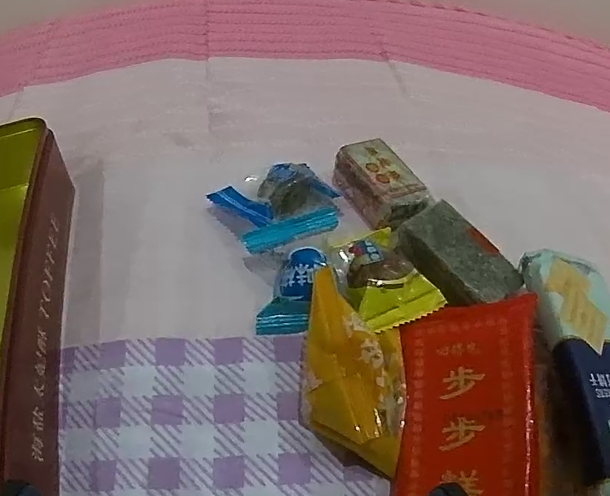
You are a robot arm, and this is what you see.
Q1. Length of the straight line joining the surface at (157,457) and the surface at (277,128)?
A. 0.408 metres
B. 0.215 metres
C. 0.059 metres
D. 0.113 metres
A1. B

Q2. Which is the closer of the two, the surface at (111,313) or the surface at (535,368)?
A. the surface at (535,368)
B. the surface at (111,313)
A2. A

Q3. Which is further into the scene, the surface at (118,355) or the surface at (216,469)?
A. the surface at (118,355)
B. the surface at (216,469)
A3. A

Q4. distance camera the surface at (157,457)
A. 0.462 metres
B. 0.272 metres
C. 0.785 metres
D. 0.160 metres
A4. D

